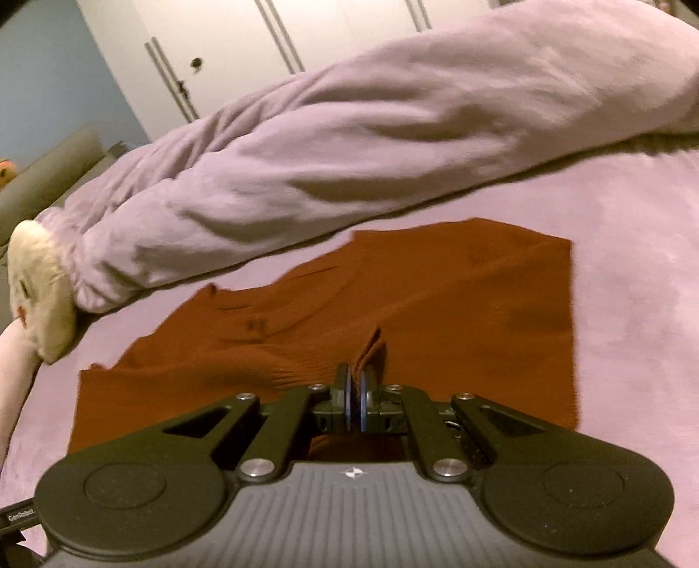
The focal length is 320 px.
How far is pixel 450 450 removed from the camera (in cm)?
6.1

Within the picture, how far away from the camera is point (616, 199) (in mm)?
208

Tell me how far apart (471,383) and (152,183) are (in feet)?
2.027

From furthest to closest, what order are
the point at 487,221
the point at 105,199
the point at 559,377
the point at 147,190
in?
the point at 105,199 > the point at 147,190 > the point at 487,221 > the point at 559,377

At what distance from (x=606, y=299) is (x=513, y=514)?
189 millimetres

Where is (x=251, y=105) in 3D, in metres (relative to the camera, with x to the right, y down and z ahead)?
(-0.165, -0.304, 0.444)

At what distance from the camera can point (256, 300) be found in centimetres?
29.6

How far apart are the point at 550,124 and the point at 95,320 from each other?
2.454 ft

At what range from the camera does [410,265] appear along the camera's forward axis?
0.245 meters

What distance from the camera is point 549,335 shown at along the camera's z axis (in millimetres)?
160

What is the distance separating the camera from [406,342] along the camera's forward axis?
7.00 inches

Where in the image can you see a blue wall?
[48, 83]

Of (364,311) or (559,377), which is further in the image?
(364,311)

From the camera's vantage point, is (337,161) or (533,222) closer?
(533,222)

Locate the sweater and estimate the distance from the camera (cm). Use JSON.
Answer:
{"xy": [437, 302], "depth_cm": 19.2}

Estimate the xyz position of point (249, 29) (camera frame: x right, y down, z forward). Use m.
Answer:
(-0.633, -1.604, 1.416)

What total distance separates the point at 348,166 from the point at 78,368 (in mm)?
523

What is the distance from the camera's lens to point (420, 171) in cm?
29.0

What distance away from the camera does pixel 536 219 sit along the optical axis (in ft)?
0.783
